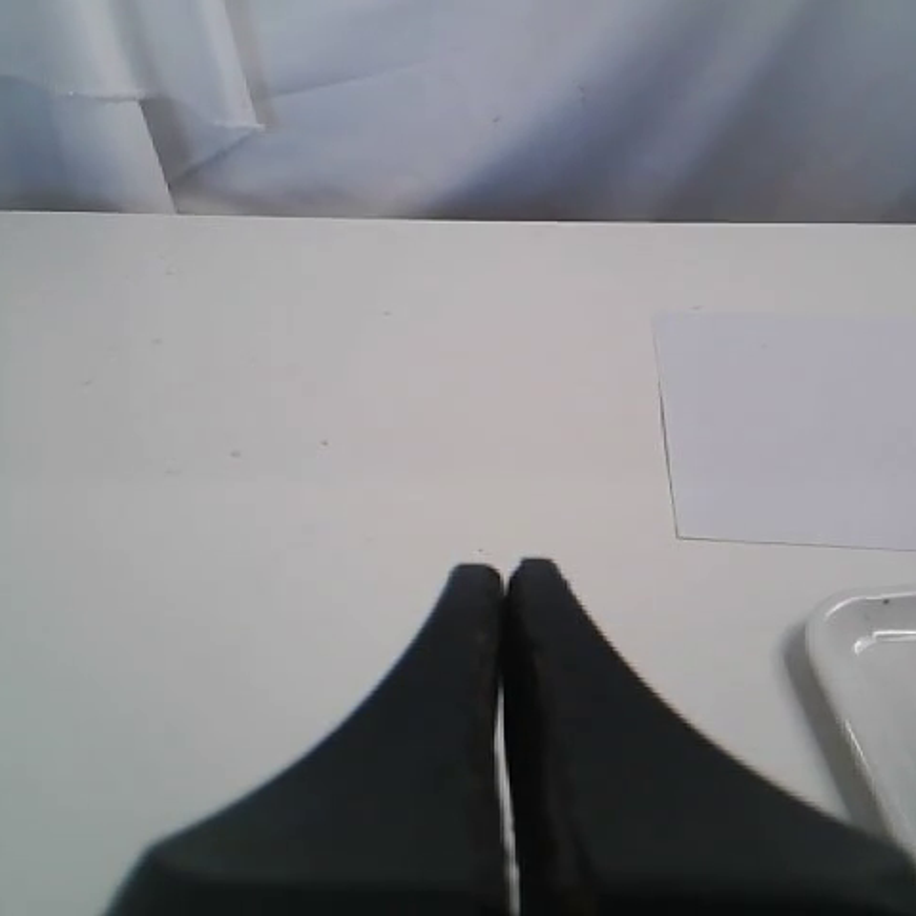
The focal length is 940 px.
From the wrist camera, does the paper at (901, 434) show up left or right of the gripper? right
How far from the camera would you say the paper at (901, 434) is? roughly 48.7 cm
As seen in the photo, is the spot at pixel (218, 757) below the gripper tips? yes
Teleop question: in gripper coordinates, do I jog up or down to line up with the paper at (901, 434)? down
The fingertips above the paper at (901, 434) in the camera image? no
